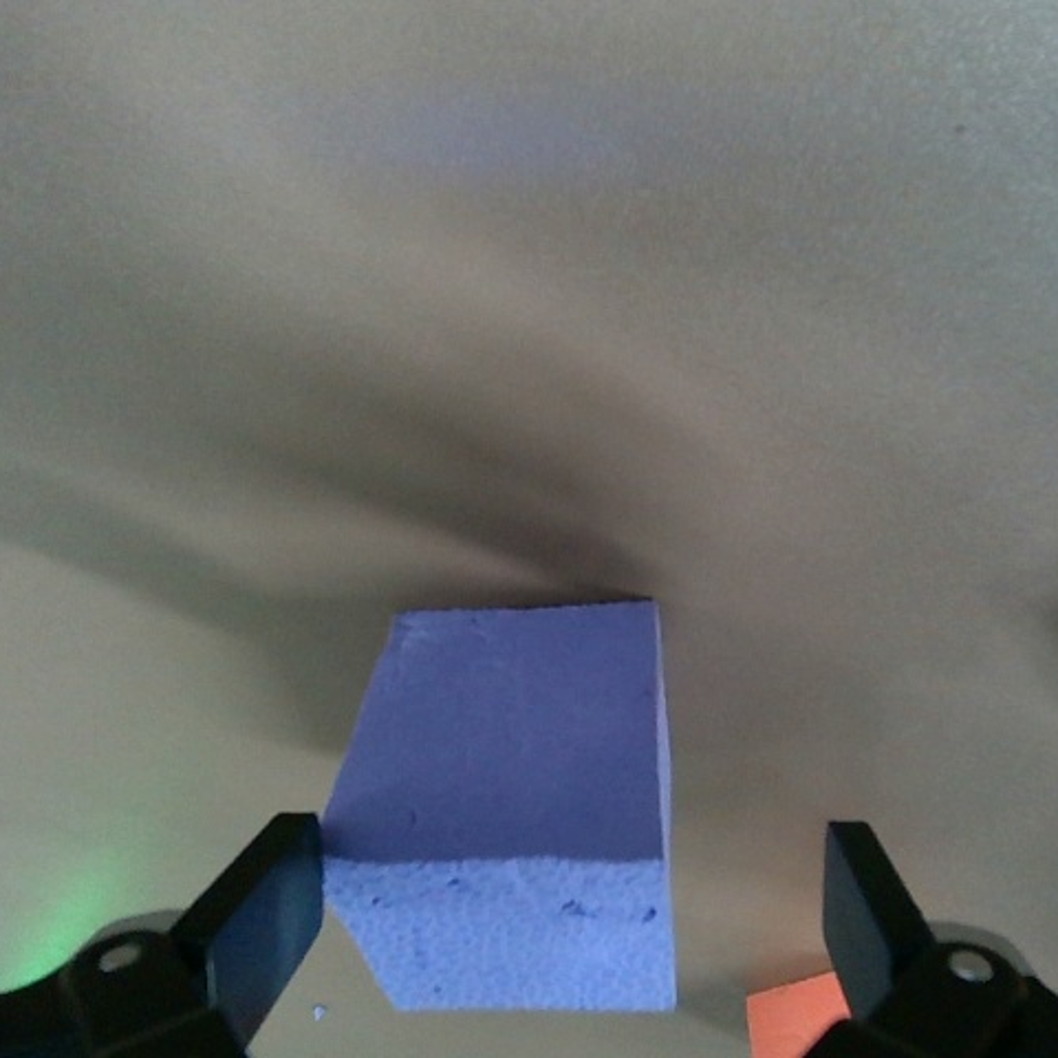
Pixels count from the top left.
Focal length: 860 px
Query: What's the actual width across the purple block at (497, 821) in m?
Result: 0.061
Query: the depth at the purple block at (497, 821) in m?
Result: 0.148
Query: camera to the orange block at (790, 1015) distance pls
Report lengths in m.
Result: 0.304
